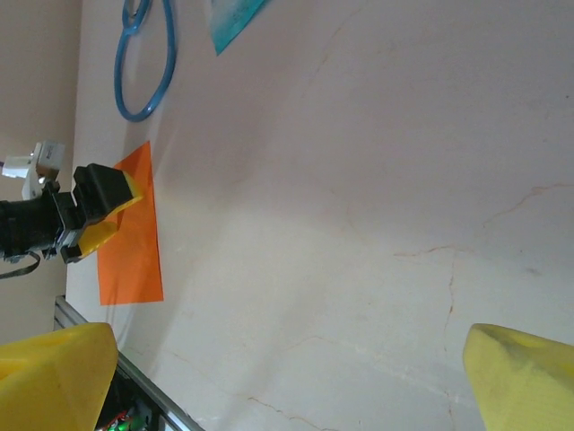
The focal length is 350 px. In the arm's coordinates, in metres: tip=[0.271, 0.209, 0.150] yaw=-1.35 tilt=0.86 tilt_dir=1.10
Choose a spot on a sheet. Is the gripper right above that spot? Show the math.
Sheet: pixel (131, 247)
Spot straight below the gripper: (454, 283)
Offset right in the image ≈ -0.406 m
Offset up in the image ≈ 0.004 m
Image right, in the arm's axes = (cos(yaw), sin(yaw)) = (cos(-1.35), sin(-1.35)) = (0.219, -0.976)
Image up, in the arm's axes = (-sin(yaw), cos(yaw)) = (0.976, 0.219)
Move = offset right * image right + offset up * image up = -0.406 * (0.219, -0.976) + 0.004 * (0.976, 0.219) = (-0.085, 0.397) m
New position = tip + move = (0.271, 0.209) + (-0.085, 0.397) = (0.186, 0.606) m
Length of the move = sqrt((-0.085)^2 + 0.397^2) = 0.406 m
Lined up (within 0.02 m)? 0.406 >= 0.02, so no
